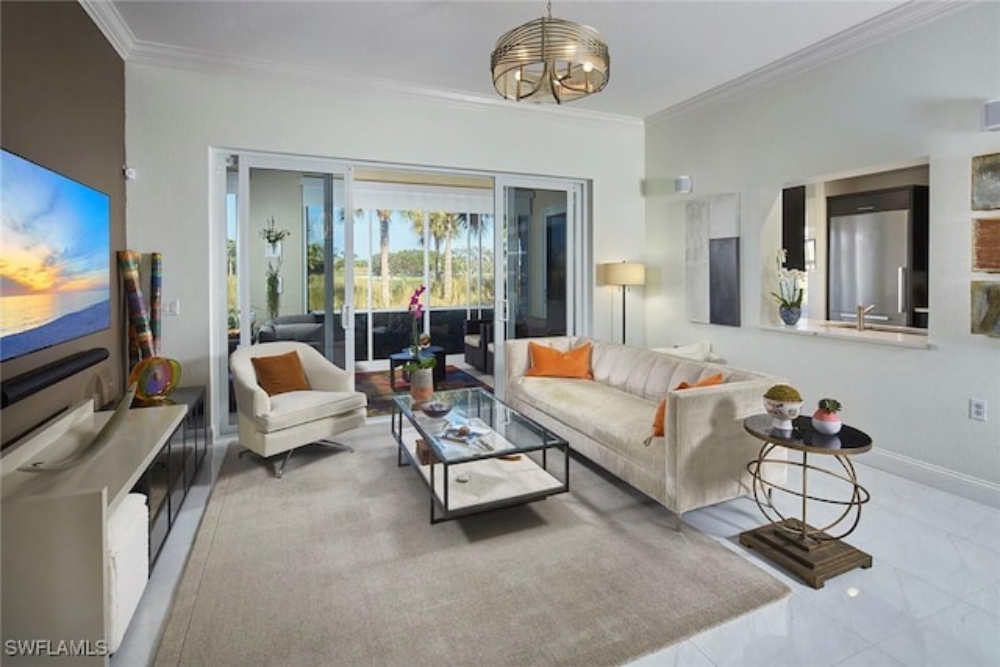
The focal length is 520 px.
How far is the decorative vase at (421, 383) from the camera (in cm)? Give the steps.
Edges: (421, 368), (421, 403)
Actual size ≈ 24.7 cm
Size in the image = 403 - 368 = 35 px
Depth = focal length × actual size / size in the image = 520 × 24.7 / 35 = 367.0 cm
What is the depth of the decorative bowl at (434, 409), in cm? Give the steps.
Edges: (421, 408), (451, 408)
Actual size ≈ 20.2 cm
Size in the image = 451 - 421 = 30 px
Depth = focal length × actual size / size in the image = 520 × 20.2 / 30 = 350.1 cm
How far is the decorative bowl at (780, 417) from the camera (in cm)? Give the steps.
Edges: (763, 402), (802, 402)
Actual size ≈ 18.3 cm
Size in the image = 802 - 763 = 39 px
Depth = focal length × actual size / size in the image = 520 × 18.3 / 39 = 244.0 cm
